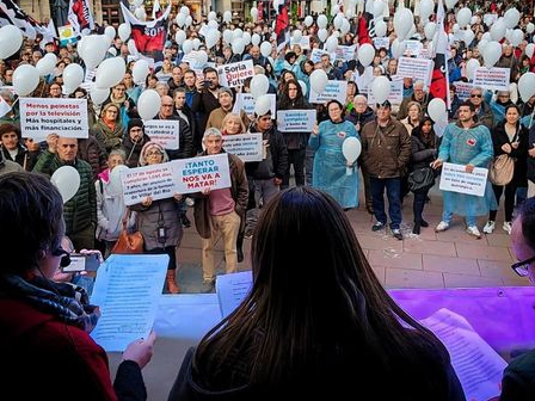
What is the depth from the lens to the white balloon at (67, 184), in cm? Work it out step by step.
Edges: (58, 168), (75, 195)
True size across the view ≈ 25.1 cm
Apparent size = √((75 - 58)² + (195 - 168)²) = 32 px
Focal length ≈ 490 px
Distance from the camera = focal length · true size / apparent size = 490 · 25.1 / 32 = 384.3 cm
